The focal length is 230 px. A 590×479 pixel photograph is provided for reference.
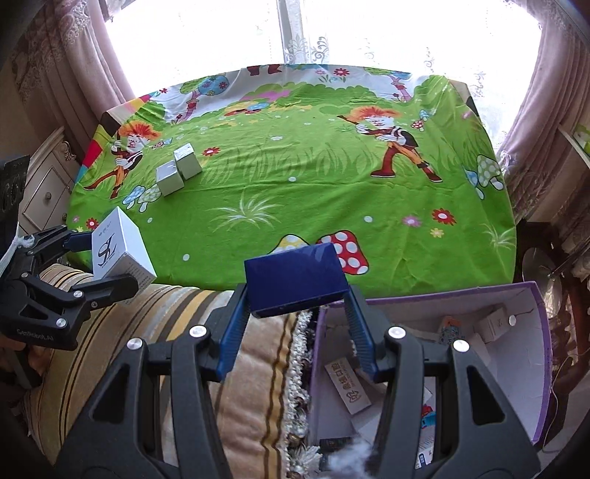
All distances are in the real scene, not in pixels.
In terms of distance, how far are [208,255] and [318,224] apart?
137 mm

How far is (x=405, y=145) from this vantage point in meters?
0.35

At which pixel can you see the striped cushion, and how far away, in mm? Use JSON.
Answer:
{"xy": [148, 332], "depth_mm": 137}

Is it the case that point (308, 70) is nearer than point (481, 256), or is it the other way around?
point (481, 256)

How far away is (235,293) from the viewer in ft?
0.33

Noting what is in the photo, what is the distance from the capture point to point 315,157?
343 mm

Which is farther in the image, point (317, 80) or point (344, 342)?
point (317, 80)

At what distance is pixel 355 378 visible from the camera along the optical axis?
0.23 m

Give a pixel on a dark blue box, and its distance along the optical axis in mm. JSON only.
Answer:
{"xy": [295, 280], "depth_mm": 104}

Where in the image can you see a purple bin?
(538,369)

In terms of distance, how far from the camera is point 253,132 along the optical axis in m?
0.42

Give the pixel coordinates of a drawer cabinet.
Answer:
(44, 184)

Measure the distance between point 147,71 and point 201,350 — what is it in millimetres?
951

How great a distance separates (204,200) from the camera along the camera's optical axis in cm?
31.4

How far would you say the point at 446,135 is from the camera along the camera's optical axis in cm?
32.9

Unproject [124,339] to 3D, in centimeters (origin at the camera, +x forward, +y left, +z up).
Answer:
(12.5, 14.0, -8.9)

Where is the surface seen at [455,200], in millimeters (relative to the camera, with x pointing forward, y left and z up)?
(268, -224, 40)

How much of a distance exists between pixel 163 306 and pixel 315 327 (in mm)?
140

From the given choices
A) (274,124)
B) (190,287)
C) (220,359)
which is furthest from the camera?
(274,124)

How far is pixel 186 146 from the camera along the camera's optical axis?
1.102ft

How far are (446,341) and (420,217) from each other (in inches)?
7.03
